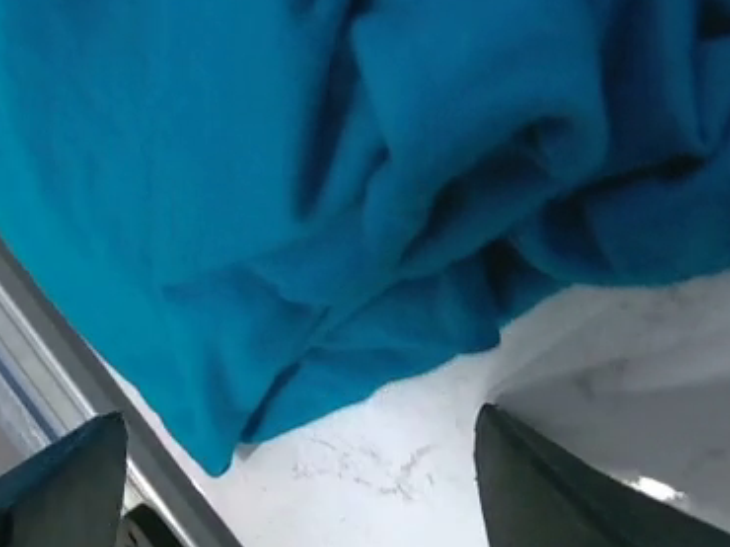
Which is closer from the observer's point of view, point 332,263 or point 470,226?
point 470,226

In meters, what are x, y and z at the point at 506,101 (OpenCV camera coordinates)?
(0.014, -0.017, 0.078)

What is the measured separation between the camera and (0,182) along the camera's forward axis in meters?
0.195

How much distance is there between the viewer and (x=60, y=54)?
146 millimetres

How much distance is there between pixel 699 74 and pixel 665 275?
0.90 inches

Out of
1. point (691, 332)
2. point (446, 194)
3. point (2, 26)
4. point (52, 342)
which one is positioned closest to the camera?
point (446, 194)

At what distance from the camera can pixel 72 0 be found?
137 millimetres

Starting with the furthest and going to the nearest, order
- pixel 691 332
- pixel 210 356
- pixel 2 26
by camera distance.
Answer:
1. pixel 210 356
2. pixel 2 26
3. pixel 691 332

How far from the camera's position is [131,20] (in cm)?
13.4

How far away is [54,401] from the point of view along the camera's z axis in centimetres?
32.4

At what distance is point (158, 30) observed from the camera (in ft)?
0.407

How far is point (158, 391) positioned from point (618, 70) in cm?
15.9

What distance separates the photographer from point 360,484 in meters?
0.196

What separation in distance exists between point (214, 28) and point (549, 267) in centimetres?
5.6

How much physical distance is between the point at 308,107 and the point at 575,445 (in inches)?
3.15

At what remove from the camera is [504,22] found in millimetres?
79

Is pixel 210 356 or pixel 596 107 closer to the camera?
pixel 596 107

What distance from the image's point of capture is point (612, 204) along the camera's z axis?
0.090 meters

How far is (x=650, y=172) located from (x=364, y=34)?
0.036m

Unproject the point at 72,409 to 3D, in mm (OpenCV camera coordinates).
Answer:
(-124, 57, 315)

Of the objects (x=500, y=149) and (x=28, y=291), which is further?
(x=28, y=291)

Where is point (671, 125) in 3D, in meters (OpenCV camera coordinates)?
(0.031, -0.015, 0.082)
